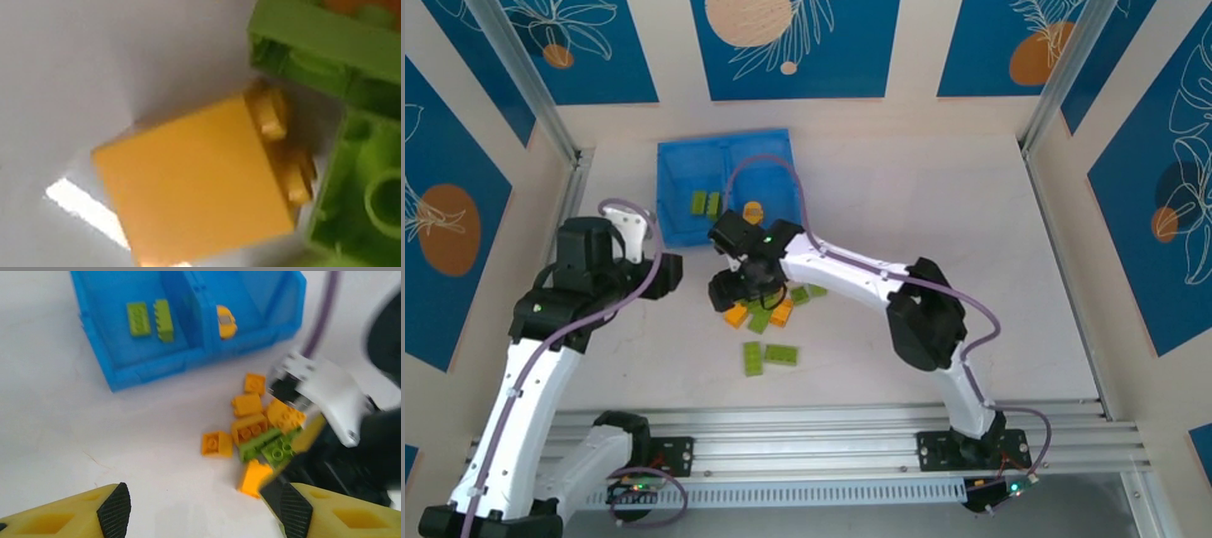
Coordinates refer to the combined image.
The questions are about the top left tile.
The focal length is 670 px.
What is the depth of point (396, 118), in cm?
14.5
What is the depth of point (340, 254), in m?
0.14
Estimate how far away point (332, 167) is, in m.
0.14
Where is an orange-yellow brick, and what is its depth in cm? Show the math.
Location: (201, 182)
Opposite edges: (181, 115), (237, 249)
Apparent size = √((237 - 181)² + (249 - 115)²) = 145 px
True size ≈ 3.2 cm
Depth = focal length · true size / apparent size = 670 · 3.2 / 145 = 14.8 cm
